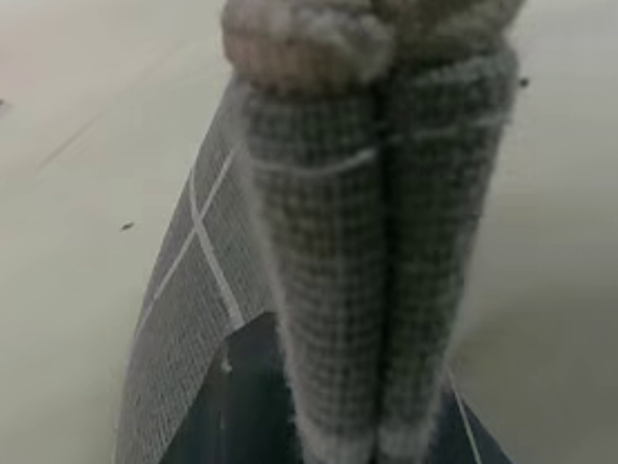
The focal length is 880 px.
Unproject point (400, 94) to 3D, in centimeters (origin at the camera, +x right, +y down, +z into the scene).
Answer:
(0.6, -0.8, 5.6)

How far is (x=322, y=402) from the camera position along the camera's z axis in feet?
0.19

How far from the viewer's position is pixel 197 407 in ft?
0.23

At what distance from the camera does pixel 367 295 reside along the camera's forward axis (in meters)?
0.06

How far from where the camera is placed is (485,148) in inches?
2.30

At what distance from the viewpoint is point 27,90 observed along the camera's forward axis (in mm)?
479

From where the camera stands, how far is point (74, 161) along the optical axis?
37.9 centimetres

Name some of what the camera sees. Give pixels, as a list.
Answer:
- grey plaid pouch (373, 197)

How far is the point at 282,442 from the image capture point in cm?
6.7

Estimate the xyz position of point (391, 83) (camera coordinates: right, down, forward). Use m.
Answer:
(0.005, -0.009, 0.056)

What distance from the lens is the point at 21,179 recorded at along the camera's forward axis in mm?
379
